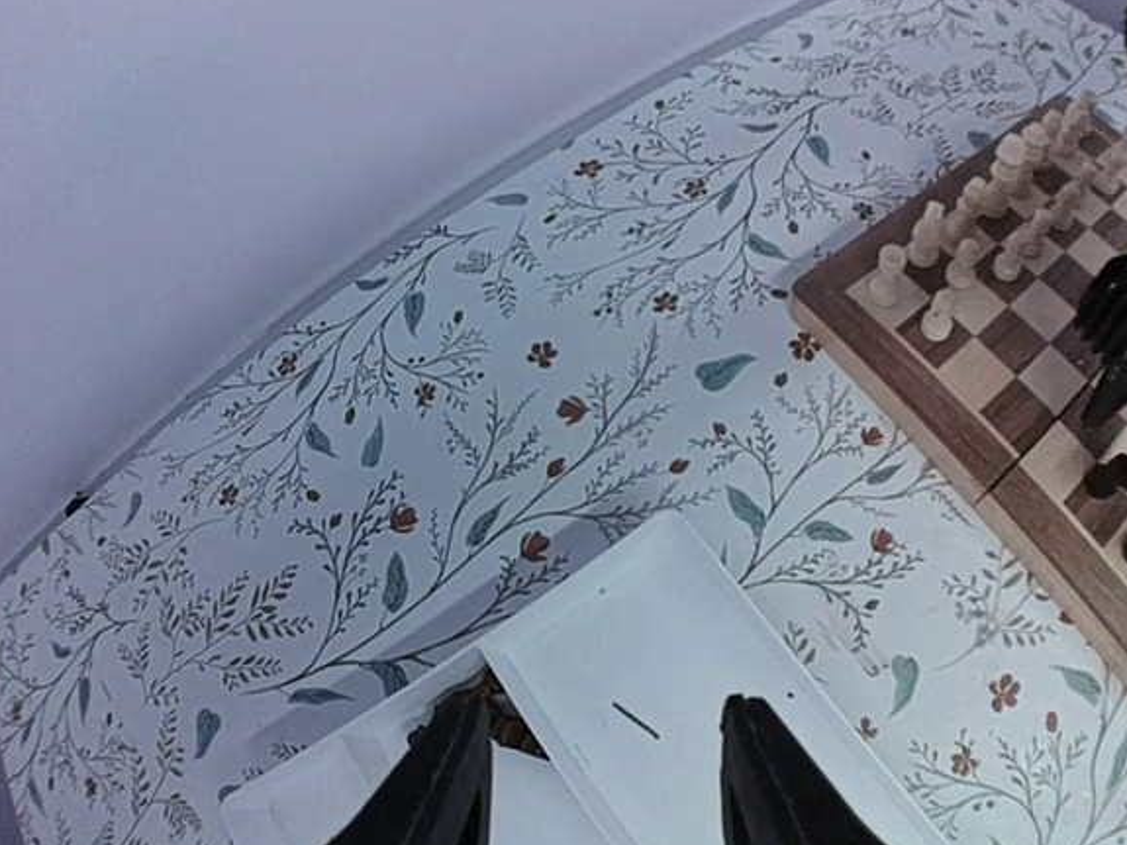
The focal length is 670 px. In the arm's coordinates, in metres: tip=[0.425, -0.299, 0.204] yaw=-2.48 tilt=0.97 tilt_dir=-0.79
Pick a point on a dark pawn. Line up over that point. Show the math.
Dark pawn: pixel (1104, 481)
Spot straight below the gripper: (683, 730)
Error right in the picture ≈ 0.200 m
Error up in the picture ≈ 0.081 m
Picture right, in the arm's axes = (cos(yaw), sin(yaw)) = (cos(-2.48), sin(-2.48)) = (-0.789, -0.614)
Picture up, in the arm's axes = (-sin(yaw), cos(yaw)) = (0.614, -0.789)
Move = error right × picture right + error up × picture up = 0.200 × (-0.789, -0.614) + 0.081 × (0.614, -0.789) = (-0.108, -0.187) m
New position = tip + move = (0.425, -0.299) + (-0.108, -0.187) = (0.317, -0.486) m
Distance to move = √((-0.108)² + (-0.187)²) = 0.216 m
Lined up before the move (within 0.02 m)? 0.216 ≥ 0.02, so no
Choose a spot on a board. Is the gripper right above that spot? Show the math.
Board: pixel (990, 398)
Spot straight below the gripper: (683, 730)
Error right in the picture ≈ 0.157 m
Error up in the picture ≈ 0.133 m
Picture right, in the arm's axes = (cos(yaw), sin(yaw)) = (cos(-2.48), sin(-2.48)) = (-0.789, -0.614)
Picture up, in the arm's axes = (-sin(yaw), cos(yaw)) = (0.614, -0.789)
Move = error right × picture right + error up × picture up = 0.157 × (-0.789, -0.614) + 0.133 × (0.614, -0.789) = (-0.042, -0.201) m
New position = tip + move = (0.425, -0.299) + (-0.042, -0.201) = (0.383, -0.500) m
Distance to move = √((-0.042)² + (-0.201)²) = 0.205 m
Lined up (within 0.02 m)? 0.205 ≥ 0.02, so no
